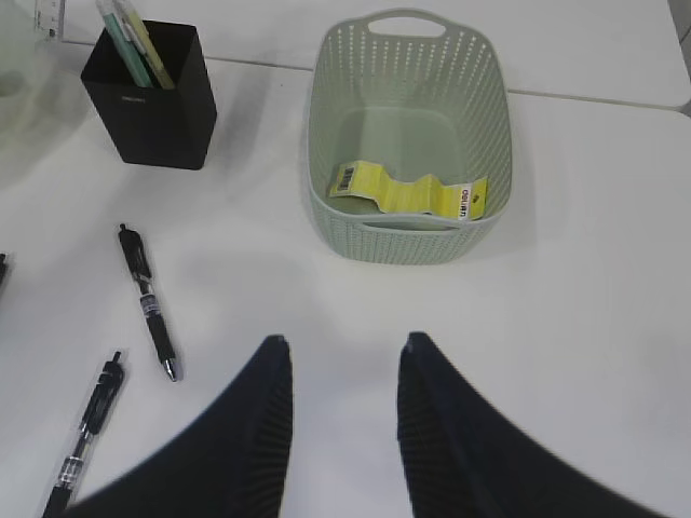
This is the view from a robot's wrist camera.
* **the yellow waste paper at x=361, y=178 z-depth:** 18.3 inches.
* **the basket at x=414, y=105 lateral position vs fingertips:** Right: 3.1 inches.
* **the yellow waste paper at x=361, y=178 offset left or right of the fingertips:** Right: 0.9 inches.
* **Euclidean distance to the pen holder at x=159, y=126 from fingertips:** 14.8 inches.
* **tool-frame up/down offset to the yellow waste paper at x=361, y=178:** Down: 2.8 inches.
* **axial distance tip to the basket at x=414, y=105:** 17.2 inches.
